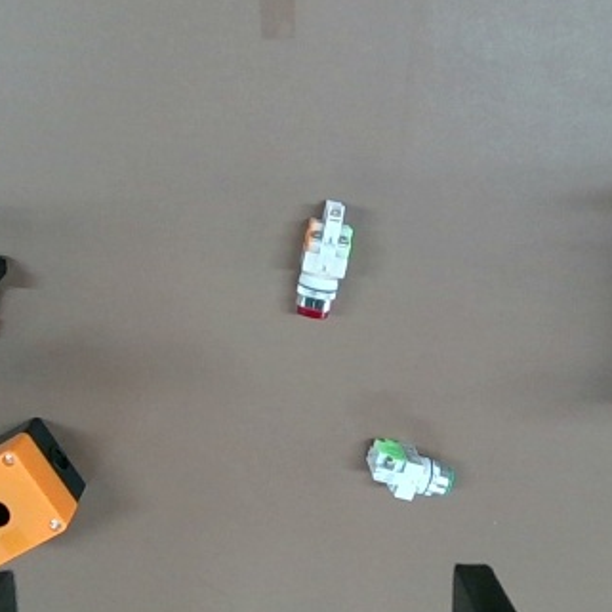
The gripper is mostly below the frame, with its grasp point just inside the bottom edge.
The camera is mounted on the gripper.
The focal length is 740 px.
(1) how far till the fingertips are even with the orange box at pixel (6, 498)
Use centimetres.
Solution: Around 34.1cm forward.
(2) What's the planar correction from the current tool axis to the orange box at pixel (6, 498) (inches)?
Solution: Move 7.3in left and 4.0in down.
